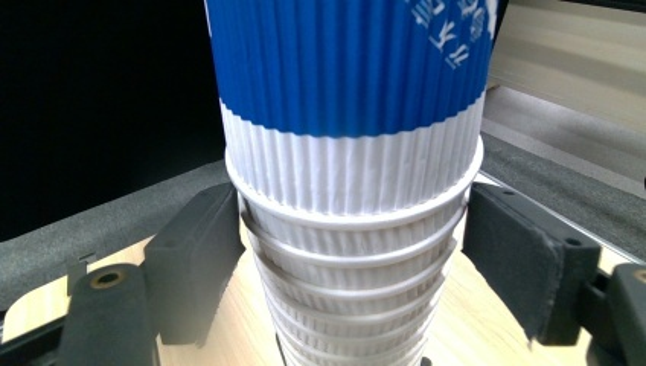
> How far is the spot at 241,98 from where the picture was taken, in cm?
6.0 centimetres
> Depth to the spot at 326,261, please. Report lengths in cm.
7.2 centimetres
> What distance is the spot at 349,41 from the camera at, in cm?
4.8 centimetres
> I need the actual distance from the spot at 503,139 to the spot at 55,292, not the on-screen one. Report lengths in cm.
184.1 centimetres
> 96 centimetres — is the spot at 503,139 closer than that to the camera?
No
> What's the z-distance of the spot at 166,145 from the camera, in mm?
1307 millimetres
